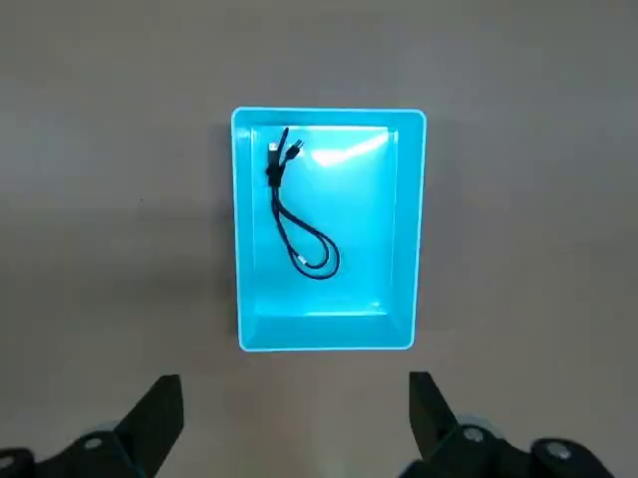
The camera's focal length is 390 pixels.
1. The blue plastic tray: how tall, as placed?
I'd say 8.7 cm.
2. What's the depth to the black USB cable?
57.1 cm, roughly.
